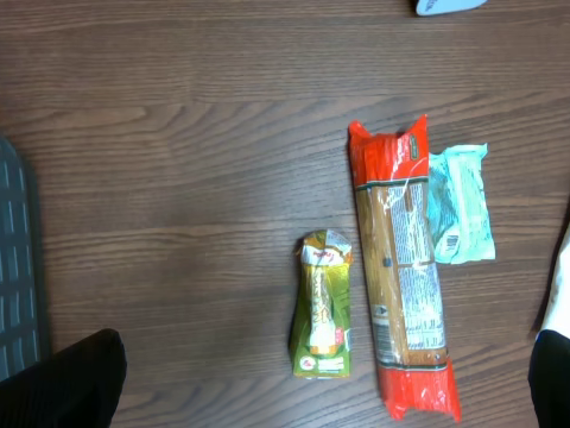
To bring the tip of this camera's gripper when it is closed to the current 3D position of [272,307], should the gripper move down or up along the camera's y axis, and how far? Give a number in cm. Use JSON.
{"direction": "down", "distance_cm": 6.2}

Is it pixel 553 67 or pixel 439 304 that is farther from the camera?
pixel 553 67

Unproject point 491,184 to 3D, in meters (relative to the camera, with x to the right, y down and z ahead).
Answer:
(0.233, -0.033, 0.415)

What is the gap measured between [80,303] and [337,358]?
25.6cm

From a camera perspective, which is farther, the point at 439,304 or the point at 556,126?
the point at 556,126

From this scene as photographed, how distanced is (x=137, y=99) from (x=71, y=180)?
0.335 ft

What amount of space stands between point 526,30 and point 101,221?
51.5 centimetres

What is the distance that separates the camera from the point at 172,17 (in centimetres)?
40.8

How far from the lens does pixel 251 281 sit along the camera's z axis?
1.316ft

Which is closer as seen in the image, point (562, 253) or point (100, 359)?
point (100, 359)

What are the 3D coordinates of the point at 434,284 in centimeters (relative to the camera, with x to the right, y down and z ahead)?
(14.4, 6.8, 36.0)

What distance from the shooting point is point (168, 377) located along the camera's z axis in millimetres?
395

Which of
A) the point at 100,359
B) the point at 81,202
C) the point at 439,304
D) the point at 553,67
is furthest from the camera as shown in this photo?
the point at 553,67

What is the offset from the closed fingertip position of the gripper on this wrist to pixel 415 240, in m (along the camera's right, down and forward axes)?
(0.115, -0.009, 0.260)

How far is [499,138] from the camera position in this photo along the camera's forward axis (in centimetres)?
41.8

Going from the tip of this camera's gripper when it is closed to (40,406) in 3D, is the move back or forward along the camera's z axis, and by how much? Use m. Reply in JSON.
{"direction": "back", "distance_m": 0.022}

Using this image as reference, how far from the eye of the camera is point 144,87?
15.91 inches

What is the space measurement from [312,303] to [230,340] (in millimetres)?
101

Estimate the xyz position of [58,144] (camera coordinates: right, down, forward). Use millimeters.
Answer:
(-220, -68, 399)

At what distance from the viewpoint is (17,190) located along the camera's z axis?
34.4 centimetres

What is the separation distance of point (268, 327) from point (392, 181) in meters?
0.194

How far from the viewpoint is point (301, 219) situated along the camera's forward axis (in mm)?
405

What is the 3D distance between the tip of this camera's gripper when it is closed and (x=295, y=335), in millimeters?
295

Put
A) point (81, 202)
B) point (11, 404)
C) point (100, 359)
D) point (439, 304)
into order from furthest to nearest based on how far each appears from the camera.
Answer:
point (81, 202) → point (439, 304) → point (100, 359) → point (11, 404)

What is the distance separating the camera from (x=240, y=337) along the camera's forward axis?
1.309 ft

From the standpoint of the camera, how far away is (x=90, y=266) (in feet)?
1.299

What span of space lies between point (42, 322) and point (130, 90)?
23.6 centimetres
